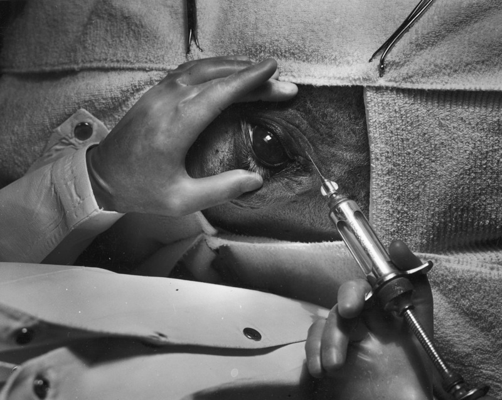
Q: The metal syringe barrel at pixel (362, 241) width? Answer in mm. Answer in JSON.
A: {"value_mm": 23}
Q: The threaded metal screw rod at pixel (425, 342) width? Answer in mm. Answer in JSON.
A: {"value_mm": 8}
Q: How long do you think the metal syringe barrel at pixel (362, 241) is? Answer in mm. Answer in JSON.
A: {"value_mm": 94}
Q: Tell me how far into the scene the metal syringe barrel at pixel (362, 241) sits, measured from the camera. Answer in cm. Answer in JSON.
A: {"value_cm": 58.4}
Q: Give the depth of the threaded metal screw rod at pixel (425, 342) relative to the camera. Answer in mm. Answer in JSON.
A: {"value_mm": 546}
